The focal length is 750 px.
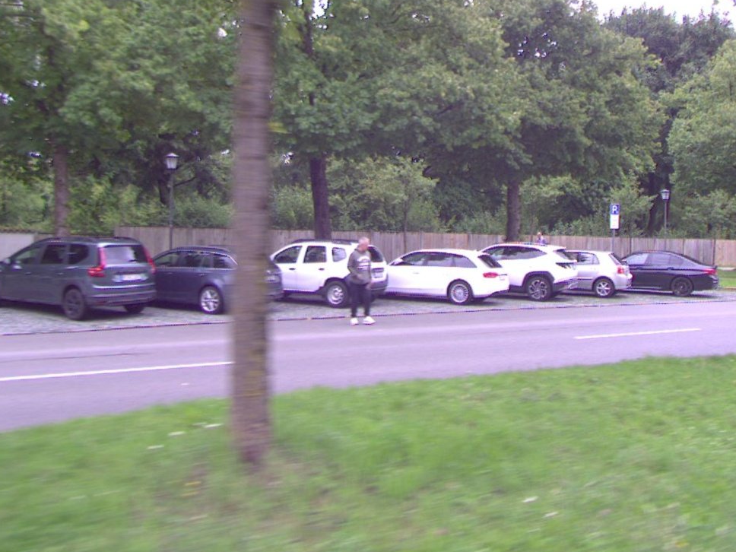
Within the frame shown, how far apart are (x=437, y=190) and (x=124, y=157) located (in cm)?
2038

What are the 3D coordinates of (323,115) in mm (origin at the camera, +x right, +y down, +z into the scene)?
(-1108, -3860, 18608)

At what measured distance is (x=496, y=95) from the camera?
20594 millimetres

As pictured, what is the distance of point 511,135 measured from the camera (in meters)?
23.3

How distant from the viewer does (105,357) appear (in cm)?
941

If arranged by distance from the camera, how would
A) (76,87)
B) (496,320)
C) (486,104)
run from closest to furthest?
(496,320) < (76,87) < (486,104)

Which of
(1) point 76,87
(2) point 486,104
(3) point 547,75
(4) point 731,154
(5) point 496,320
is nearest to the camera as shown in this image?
(5) point 496,320

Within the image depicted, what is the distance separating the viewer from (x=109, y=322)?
47.0ft

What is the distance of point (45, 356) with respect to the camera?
958 cm

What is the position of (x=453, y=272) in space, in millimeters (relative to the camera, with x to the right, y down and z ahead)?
(2346, -106, 20544)

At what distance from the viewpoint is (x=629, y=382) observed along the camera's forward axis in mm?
6489

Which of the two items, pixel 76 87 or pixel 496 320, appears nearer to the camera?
pixel 496 320

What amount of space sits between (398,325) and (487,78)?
350 inches

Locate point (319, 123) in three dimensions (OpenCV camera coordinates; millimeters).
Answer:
(-1206, -3687, 18635)

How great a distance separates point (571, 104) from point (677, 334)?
1230 centimetres

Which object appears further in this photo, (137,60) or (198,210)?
(198,210)

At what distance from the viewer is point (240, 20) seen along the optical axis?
3.76m

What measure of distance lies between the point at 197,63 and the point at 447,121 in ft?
24.5

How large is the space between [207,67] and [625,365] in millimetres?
17187

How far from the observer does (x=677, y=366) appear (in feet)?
24.2

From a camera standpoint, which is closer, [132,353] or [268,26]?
[268,26]

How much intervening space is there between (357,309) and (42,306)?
6977mm

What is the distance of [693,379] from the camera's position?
664 centimetres
